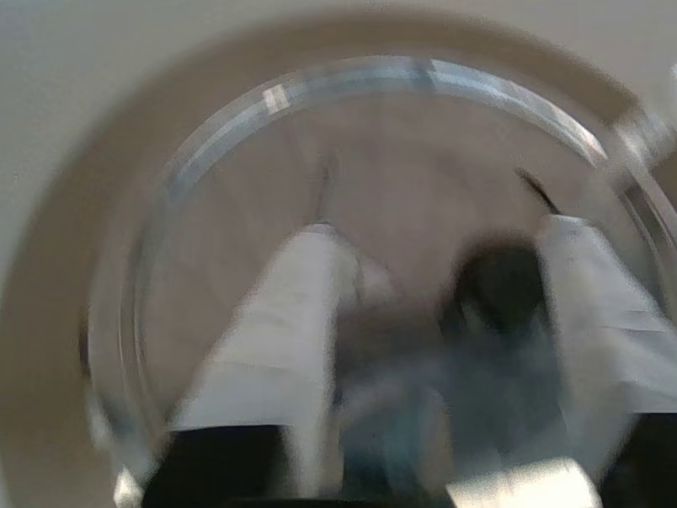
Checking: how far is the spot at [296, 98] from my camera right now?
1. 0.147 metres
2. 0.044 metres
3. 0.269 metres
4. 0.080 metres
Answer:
3
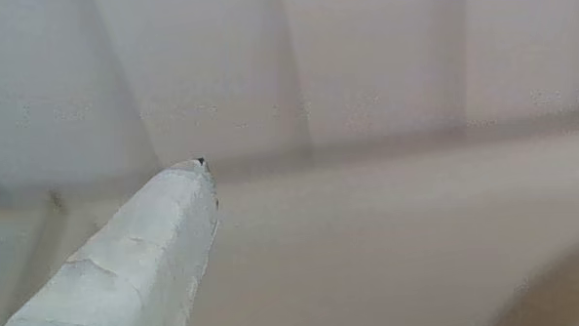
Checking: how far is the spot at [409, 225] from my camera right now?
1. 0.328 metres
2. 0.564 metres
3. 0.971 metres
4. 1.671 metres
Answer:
1
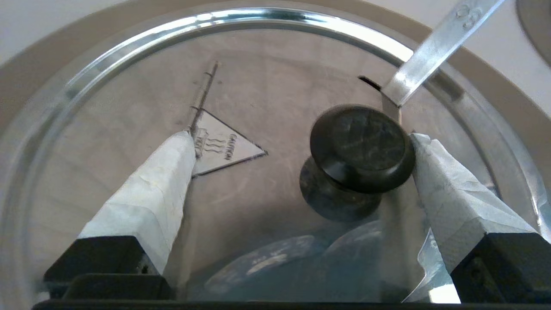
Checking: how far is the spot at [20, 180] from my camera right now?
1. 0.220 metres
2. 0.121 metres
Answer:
2
